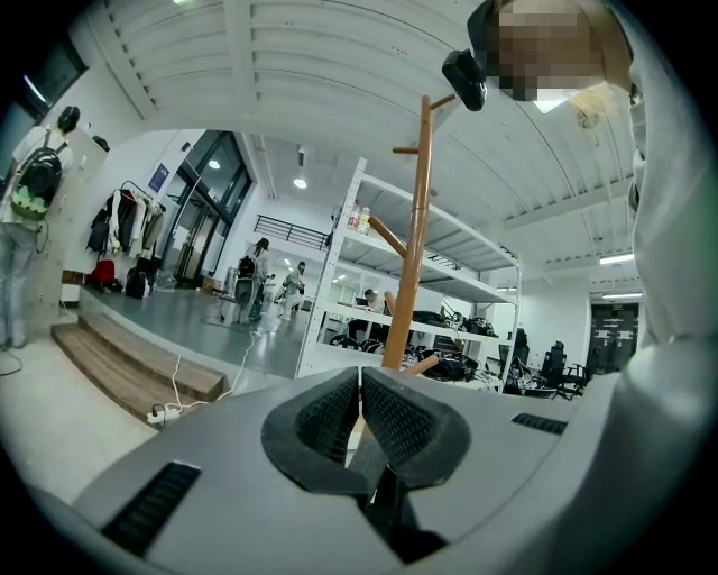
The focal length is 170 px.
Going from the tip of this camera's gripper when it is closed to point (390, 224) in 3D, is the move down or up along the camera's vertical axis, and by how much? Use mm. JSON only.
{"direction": "up", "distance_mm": 628}

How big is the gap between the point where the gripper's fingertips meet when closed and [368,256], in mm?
1143

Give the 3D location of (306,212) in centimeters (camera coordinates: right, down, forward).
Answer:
(-211.6, -307.7, 657.8)

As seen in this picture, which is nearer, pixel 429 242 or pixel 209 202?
pixel 429 242

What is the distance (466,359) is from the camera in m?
1.410

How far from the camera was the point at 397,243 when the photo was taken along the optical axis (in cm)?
27.1

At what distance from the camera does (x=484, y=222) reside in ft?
7.237

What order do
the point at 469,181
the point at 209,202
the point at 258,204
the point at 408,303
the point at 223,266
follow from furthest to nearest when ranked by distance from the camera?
the point at 258,204 → the point at 223,266 → the point at 209,202 → the point at 469,181 → the point at 408,303

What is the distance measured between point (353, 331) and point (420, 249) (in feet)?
9.417

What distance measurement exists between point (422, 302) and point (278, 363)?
3620mm

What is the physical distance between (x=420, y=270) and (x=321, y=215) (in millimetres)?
7246

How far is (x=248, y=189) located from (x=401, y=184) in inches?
243.87

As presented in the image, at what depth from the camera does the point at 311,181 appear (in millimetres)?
5311

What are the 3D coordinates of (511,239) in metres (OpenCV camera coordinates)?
(2.696, -0.824, 2.324)

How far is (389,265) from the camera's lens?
1.340m

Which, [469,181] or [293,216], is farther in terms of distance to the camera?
[293,216]

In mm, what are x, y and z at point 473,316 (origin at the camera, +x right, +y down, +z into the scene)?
(1531, 390, 1960)

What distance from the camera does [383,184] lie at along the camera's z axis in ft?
3.278

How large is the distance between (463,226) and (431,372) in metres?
1.188

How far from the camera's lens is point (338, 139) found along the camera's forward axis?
1508 millimetres

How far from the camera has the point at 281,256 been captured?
648.4 cm

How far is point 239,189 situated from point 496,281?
7.461 m

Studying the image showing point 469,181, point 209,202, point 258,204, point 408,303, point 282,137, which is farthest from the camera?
point 258,204

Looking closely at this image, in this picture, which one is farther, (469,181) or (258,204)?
(258,204)

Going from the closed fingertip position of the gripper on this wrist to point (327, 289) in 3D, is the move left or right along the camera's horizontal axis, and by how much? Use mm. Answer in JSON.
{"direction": "left", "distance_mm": 161}

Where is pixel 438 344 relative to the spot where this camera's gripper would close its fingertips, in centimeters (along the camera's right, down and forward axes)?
(201.1, 139.7, 379.2)

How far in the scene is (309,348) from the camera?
79.3 centimetres
